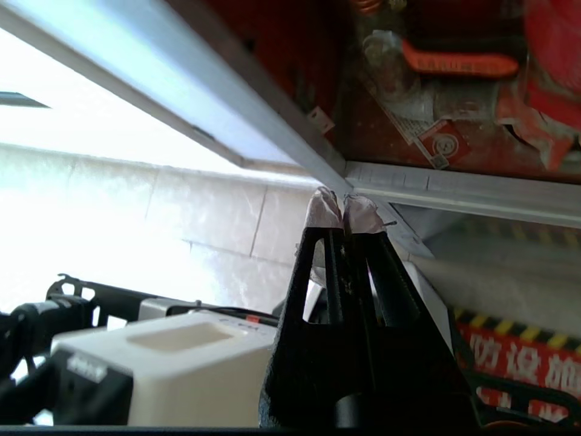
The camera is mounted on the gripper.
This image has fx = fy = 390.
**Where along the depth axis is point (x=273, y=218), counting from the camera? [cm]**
around 160.7 cm

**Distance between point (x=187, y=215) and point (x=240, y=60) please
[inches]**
around 64.3 in

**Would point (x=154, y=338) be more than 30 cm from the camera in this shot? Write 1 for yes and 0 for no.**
1

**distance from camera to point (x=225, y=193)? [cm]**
around 173.3 cm

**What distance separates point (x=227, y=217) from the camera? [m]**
around 1.714 m

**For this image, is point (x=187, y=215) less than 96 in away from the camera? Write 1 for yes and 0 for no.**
1

